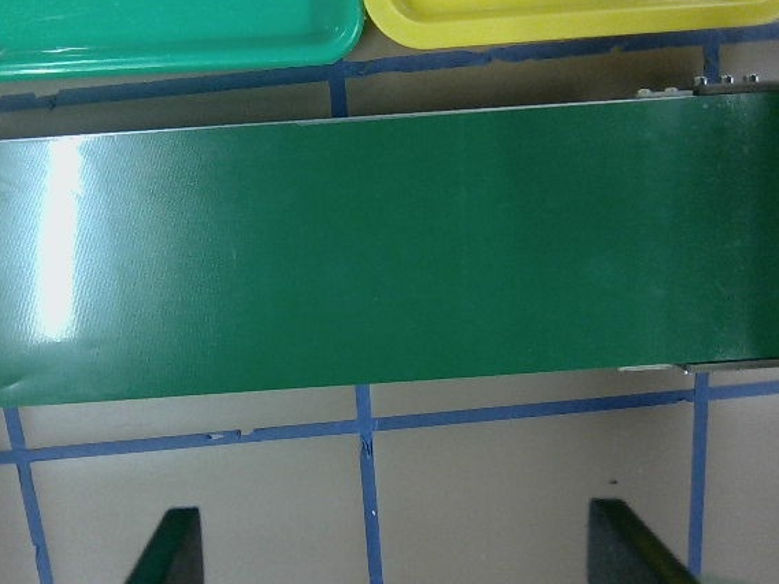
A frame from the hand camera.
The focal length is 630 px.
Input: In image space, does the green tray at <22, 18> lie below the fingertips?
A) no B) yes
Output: A) no
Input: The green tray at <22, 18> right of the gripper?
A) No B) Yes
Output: A) No
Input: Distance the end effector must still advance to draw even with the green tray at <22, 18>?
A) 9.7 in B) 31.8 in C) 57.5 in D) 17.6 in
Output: A) 9.7 in
